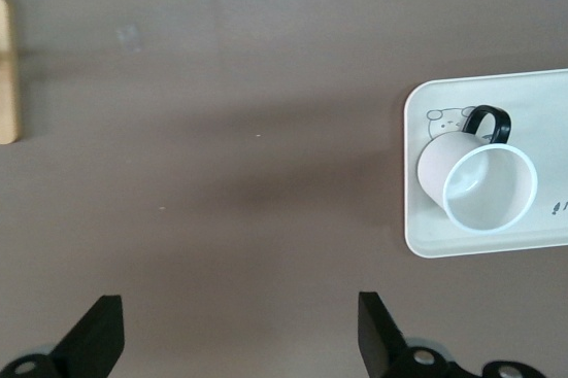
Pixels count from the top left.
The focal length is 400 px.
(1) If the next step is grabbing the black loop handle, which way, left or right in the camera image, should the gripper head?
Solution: right
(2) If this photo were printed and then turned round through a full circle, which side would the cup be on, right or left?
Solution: right
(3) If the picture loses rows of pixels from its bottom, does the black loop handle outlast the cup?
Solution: yes
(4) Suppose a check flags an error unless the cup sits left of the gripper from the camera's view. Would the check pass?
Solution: no
